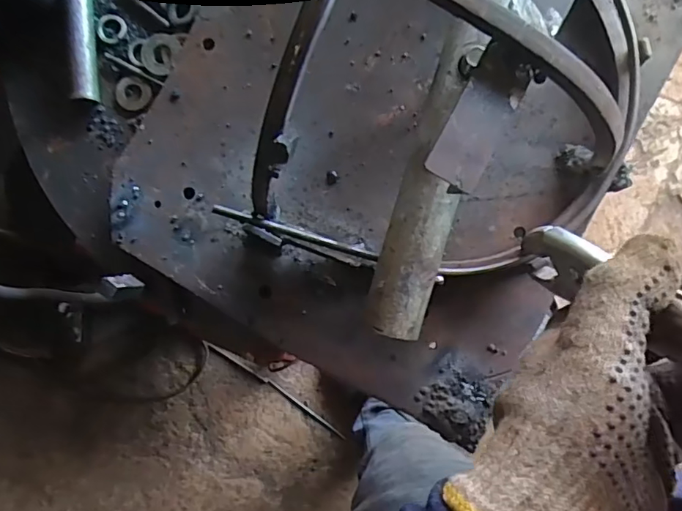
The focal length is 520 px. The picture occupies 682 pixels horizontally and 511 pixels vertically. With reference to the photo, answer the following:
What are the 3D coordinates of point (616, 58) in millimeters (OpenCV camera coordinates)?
(165, -118, 316)

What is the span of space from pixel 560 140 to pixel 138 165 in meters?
0.27

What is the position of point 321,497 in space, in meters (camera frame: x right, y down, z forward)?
(-0.042, 0.527, 1.129)

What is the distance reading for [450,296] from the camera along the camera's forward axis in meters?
0.32

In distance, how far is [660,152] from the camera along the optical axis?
46.88 inches

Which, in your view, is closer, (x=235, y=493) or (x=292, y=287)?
(x=292, y=287)

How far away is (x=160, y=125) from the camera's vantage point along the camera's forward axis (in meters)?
0.33

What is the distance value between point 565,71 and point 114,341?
111.0 centimetres

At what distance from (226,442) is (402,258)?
1.00m

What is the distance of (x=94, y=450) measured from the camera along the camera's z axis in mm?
1121

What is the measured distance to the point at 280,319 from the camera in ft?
1.06

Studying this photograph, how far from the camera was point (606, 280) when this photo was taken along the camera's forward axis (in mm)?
209

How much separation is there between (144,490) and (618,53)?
118.9 cm

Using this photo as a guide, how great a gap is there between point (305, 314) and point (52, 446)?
1.06 meters

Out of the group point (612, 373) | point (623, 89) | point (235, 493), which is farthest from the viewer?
point (235, 493)

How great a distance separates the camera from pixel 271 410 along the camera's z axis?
1.14 m

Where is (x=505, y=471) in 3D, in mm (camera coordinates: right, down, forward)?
(62, 82, 199)

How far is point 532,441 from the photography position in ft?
0.65

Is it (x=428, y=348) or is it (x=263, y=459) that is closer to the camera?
(x=428, y=348)

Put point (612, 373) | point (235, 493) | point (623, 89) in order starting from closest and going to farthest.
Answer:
point (612, 373) → point (623, 89) → point (235, 493)

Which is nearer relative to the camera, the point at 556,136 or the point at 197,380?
the point at 556,136

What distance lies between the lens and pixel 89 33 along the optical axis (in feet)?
1.13

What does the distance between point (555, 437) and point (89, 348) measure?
3.692 feet
